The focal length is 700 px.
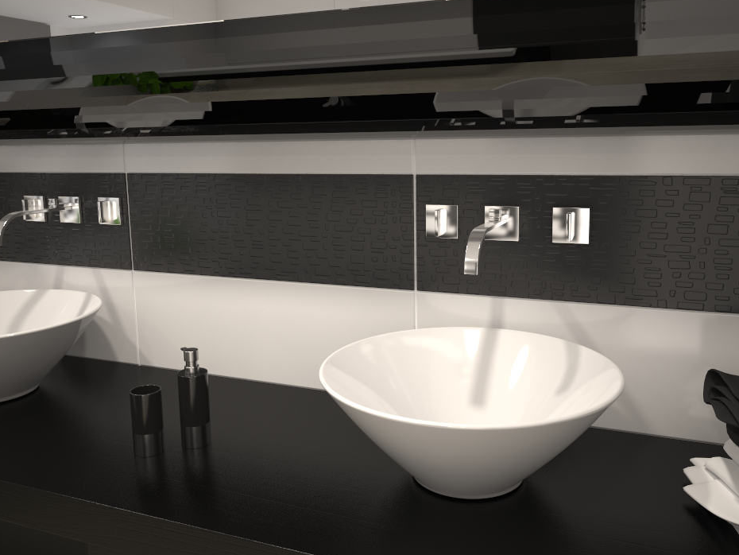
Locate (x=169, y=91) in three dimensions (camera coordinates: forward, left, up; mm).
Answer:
(1583, 453, 422)

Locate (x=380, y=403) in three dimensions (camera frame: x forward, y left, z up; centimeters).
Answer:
(143, -2, -25)

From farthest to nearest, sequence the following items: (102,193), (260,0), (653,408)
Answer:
(102,193)
(653,408)
(260,0)

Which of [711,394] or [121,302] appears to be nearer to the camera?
[711,394]

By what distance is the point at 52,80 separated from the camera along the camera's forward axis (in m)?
1.70

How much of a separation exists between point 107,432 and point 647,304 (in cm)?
121

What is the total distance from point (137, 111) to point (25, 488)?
0.85m

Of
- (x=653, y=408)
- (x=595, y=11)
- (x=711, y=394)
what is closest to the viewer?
(x=595, y=11)

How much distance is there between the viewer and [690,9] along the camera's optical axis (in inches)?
44.3

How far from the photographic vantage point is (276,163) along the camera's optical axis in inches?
69.8

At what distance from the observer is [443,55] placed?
1.31 metres

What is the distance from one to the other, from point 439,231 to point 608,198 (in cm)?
37

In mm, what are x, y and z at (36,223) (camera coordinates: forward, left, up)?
(2137, 1008, 165)

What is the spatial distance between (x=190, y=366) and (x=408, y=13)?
84 centimetres

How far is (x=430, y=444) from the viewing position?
3.67 feet

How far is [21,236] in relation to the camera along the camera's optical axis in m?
2.17

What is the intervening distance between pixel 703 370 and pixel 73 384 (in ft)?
5.13

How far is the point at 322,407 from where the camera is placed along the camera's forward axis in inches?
67.9

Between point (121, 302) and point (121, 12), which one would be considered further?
point (121, 302)

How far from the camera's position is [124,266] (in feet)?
6.66

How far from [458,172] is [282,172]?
461mm

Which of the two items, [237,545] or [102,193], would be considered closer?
[237,545]

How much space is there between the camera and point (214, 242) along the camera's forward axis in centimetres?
189
